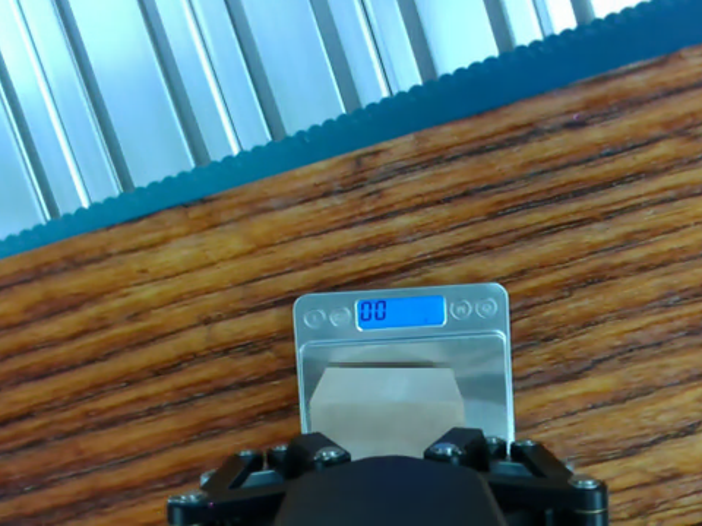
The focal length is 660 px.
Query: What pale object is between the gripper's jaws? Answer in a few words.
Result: a beige block
Query: Estimate the camera's range to the spot at pixel x=440, y=344.
Result: approximately 32.0 centimetres
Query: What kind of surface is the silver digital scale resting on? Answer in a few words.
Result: a wood-grain surface
Query: How far from the spot at pixel x=280, y=440 is the block seen at x=385, y=398?
Result: approximately 12.1 centimetres
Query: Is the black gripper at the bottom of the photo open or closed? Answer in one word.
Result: Open
